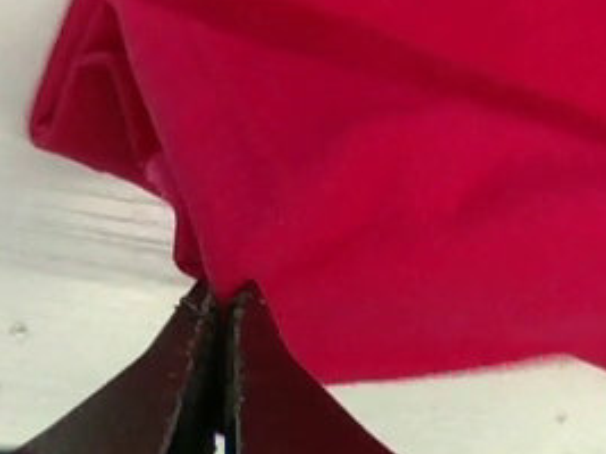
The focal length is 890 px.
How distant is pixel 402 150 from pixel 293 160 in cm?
3.2

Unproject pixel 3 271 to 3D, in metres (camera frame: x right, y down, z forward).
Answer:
(-0.078, 0.011, 0.227)

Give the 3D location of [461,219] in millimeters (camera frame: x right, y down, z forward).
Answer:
(44, -2, 247)

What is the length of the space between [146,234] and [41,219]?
27 mm

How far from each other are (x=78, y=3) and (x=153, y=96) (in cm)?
3.1

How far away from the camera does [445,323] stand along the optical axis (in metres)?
0.259

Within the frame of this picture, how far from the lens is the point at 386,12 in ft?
0.759

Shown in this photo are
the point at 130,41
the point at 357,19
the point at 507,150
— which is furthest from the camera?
the point at 507,150

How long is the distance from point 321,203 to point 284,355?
0.117 m

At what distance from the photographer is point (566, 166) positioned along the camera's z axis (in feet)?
0.844

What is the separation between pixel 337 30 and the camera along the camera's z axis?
22.9cm

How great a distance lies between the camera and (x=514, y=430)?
0.289 meters

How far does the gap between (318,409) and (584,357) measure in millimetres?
210

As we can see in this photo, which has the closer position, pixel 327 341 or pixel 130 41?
pixel 130 41

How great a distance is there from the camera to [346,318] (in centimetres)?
24.6

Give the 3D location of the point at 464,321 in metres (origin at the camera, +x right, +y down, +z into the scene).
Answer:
(0.047, 0.027, 0.260)

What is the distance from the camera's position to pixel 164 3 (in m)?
0.215

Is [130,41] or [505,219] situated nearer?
[130,41]

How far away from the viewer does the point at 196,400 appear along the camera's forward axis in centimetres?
9.7

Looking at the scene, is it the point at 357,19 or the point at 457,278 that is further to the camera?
the point at 457,278

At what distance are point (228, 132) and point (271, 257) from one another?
0.033 meters

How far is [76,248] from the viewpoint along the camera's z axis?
0.230m

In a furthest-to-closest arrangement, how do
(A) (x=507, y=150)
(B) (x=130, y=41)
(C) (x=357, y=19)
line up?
(A) (x=507, y=150) → (C) (x=357, y=19) → (B) (x=130, y=41)
